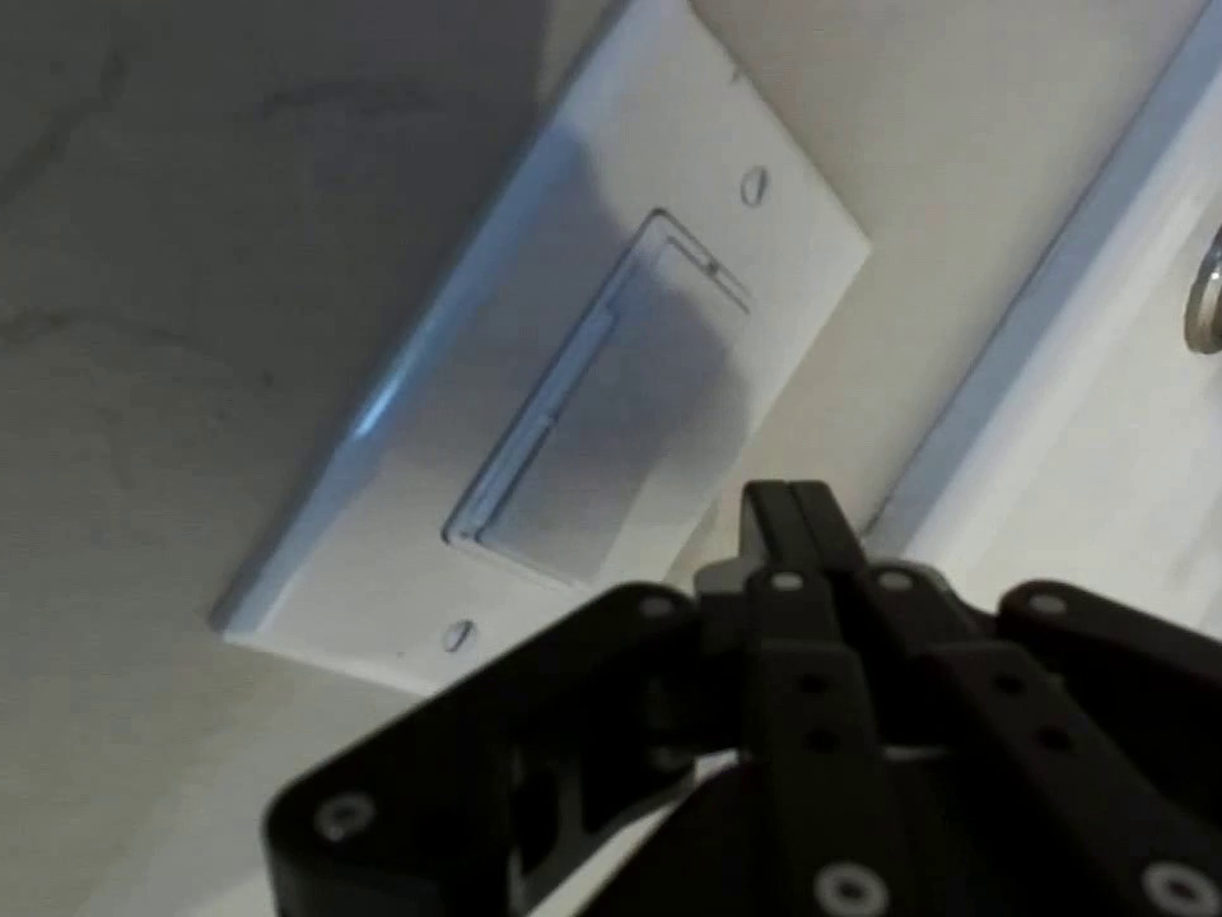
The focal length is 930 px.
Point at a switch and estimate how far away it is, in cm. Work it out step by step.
Pixel: (568, 460)
Edges: (382, 683), (765, 106)
Span in the image = sqrt((765 - 382)^2 + (683 - 106)^2) = 693 px
Physical span: about 12.2 cm
Depth = focal length * physical span / span in the image = 930 * 12.2 / 693 = 16.4 cm
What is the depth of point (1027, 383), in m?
0.24
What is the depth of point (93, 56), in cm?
10.8
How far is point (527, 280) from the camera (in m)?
0.15
